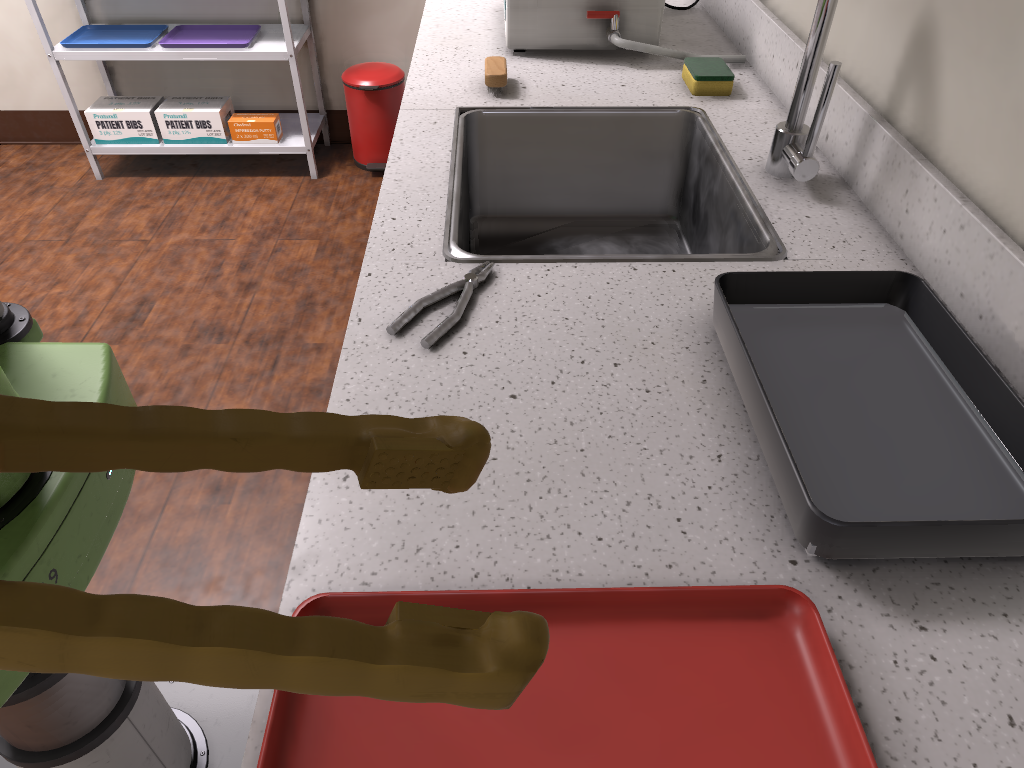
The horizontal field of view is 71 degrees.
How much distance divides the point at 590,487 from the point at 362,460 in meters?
0.352

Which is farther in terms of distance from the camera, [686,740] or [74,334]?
[74,334]

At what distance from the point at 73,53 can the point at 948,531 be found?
314.6 centimetres

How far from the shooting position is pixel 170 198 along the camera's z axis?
283.7 cm

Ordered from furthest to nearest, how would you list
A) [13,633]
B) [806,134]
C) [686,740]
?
[806,134], [686,740], [13,633]

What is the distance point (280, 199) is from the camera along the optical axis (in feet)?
9.313

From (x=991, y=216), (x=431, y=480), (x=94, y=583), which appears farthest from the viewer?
(x=94, y=583)

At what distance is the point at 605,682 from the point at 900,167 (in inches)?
27.05

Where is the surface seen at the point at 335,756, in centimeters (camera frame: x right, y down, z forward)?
(-9.8, 20.7, 39.9)

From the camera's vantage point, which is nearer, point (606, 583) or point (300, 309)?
point (606, 583)

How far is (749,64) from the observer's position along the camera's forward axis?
1.287 m

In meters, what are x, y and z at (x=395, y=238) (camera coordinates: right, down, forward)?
(-0.133, -0.167, 0.825)

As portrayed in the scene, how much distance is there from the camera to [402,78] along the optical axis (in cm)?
285.6

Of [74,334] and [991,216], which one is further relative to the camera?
[74,334]

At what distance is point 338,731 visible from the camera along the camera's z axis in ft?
1.343

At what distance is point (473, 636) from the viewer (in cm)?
17.5

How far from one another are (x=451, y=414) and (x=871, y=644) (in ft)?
1.140

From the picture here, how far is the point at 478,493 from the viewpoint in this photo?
0.545 metres

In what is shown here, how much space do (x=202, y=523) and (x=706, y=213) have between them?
1.300m

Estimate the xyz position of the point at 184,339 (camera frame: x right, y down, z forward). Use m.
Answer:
(-0.987, -0.134, 2.170)

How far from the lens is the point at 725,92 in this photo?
1163 millimetres

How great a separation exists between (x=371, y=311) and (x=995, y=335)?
58.8cm

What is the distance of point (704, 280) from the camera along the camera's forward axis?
2.511 feet
